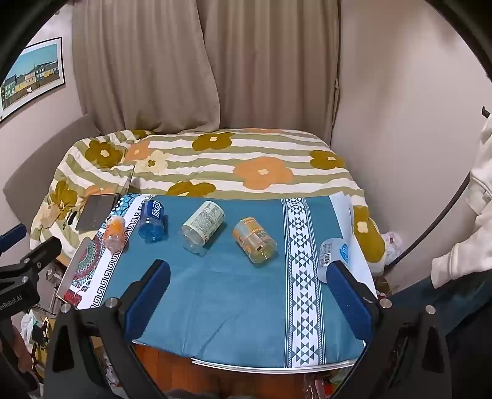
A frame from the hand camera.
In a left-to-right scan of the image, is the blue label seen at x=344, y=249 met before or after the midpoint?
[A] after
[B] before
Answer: [A]
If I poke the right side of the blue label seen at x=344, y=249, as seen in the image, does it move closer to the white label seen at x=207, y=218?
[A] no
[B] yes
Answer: [B]
